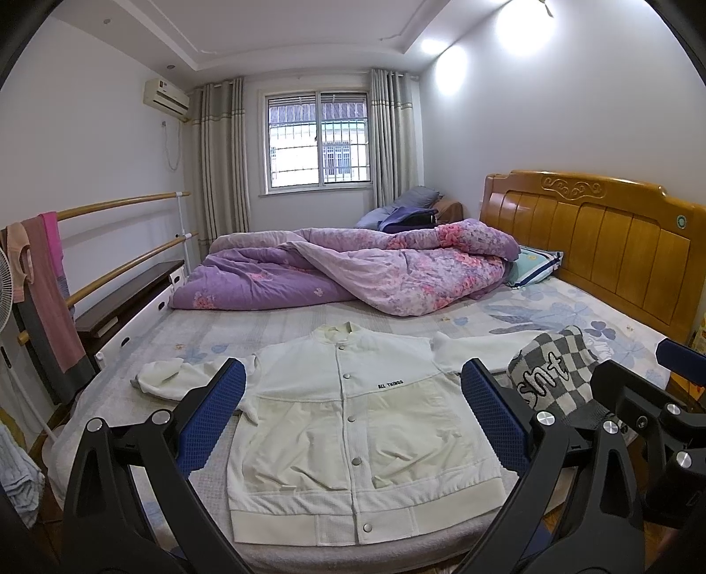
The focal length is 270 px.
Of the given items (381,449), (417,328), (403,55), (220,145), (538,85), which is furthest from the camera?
(220,145)

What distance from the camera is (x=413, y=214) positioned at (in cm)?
233.8

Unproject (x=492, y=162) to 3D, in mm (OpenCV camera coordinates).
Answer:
(1096, -988, 1825)

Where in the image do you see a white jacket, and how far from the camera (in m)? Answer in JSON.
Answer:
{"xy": [353, 424], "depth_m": 0.475}

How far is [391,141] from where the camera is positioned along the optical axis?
120.06 inches

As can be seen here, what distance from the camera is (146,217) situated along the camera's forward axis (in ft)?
6.684

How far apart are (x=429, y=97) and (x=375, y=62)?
83.7 centimetres

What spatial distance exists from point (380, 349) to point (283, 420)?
1.057 ft

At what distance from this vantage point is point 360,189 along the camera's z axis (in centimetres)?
332.8

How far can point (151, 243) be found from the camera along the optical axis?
215.2cm

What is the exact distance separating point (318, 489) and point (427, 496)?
0.173m

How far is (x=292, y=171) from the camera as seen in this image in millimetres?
3260

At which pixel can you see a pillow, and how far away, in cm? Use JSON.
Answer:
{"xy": [536, 265], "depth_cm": 113.8}

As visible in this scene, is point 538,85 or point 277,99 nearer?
point 538,85

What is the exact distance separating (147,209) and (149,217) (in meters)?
0.095

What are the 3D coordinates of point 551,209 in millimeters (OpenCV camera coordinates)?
(1079, -414, 1171)

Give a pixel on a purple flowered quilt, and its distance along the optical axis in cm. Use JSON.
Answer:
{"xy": [353, 270], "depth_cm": 104.7}

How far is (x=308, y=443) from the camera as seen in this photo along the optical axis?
1.405 feet

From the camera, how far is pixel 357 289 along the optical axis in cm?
101.2

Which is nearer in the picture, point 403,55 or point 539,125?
point 539,125

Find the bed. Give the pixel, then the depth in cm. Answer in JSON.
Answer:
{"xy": [552, 305], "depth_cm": 90.9}

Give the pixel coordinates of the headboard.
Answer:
[596, 239]
